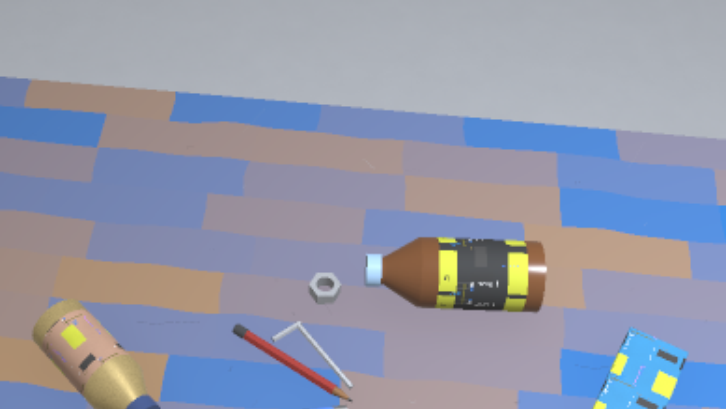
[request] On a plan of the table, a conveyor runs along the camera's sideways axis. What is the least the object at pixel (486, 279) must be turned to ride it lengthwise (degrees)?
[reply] 0°
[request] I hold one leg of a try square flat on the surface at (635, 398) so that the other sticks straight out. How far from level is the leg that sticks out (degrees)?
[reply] 90°
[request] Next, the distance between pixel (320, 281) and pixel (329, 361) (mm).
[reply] 84 mm
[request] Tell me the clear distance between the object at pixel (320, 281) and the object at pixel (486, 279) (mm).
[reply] 22 mm
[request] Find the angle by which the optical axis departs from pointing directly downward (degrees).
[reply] 39°
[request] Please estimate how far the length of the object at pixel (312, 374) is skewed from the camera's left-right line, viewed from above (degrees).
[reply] 33°
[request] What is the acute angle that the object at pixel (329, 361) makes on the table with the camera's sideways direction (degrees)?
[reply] 52°
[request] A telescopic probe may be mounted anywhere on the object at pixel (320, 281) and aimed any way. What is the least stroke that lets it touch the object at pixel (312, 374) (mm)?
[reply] 63 mm
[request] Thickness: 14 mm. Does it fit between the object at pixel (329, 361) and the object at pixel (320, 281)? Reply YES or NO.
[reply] YES
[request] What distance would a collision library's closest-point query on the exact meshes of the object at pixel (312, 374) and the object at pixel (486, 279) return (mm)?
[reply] 92 mm
